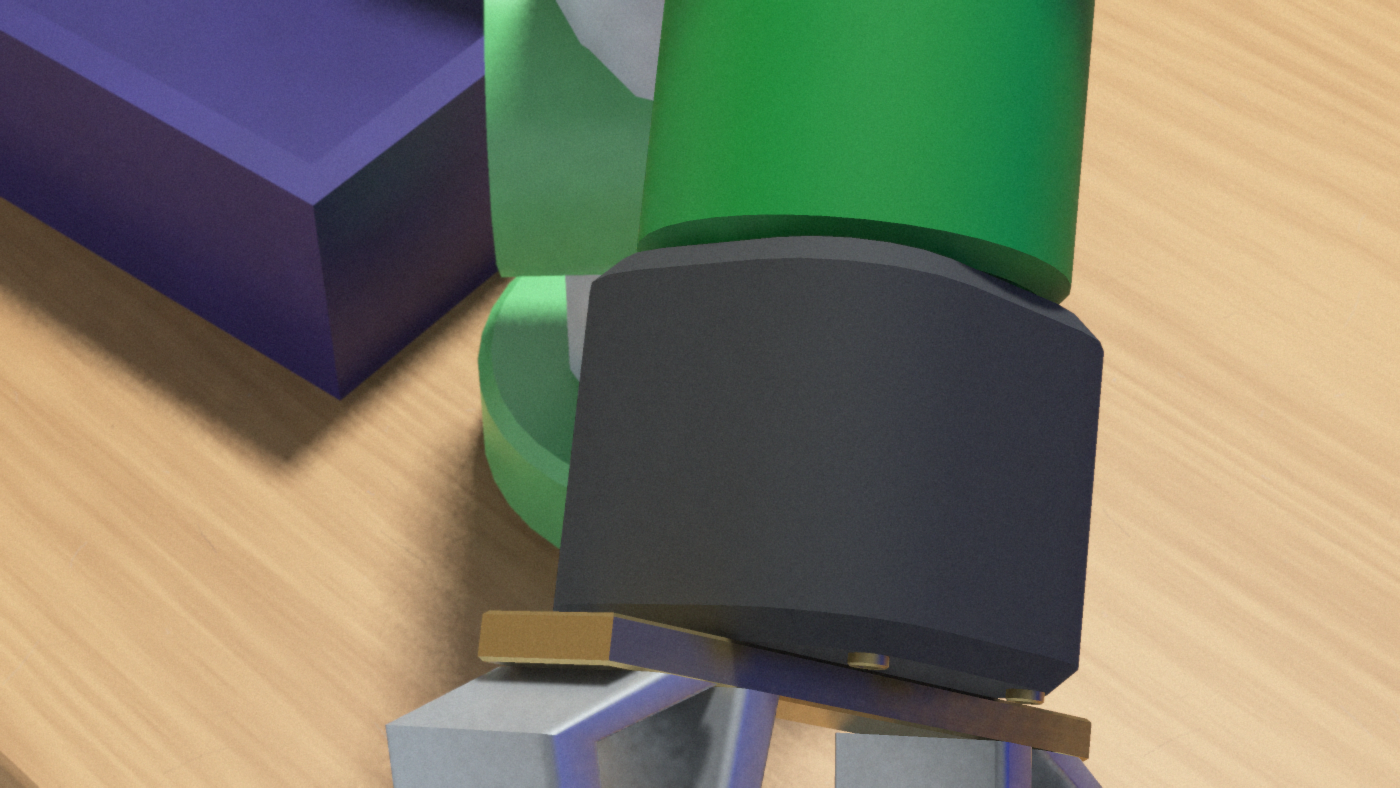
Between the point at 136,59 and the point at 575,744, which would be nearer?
the point at 575,744

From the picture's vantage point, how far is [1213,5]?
92.5 cm

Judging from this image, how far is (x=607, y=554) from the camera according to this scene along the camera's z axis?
0.34 meters

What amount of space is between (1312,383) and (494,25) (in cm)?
28.1

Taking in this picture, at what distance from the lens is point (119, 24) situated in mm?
915

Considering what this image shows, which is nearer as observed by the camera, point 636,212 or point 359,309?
point 636,212

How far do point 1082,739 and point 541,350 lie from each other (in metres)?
0.39

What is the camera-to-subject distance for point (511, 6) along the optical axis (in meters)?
0.66

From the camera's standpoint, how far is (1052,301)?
1.189 ft

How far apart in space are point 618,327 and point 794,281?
2.8cm

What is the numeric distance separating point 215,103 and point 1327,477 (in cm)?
36.7

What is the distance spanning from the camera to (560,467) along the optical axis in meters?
0.73

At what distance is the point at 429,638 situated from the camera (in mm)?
737

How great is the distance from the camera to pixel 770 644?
1.089 ft

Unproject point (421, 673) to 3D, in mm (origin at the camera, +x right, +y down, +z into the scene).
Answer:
(-73, 73, 728)

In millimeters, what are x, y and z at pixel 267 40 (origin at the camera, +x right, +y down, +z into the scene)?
(-141, -116, 908)

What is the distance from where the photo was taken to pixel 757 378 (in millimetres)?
334

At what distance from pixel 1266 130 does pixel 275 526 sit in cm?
34.0

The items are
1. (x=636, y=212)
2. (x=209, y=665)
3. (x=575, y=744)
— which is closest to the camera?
(x=575, y=744)

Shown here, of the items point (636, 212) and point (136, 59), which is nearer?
point (636, 212)

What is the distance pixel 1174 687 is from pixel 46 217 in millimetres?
370

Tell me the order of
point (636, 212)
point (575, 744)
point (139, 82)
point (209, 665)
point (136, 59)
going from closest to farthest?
point (575, 744) < point (636, 212) < point (209, 665) < point (139, 82) < point (136, 59)

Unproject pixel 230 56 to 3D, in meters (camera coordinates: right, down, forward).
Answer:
(-0.153, -0.110, 0.903)
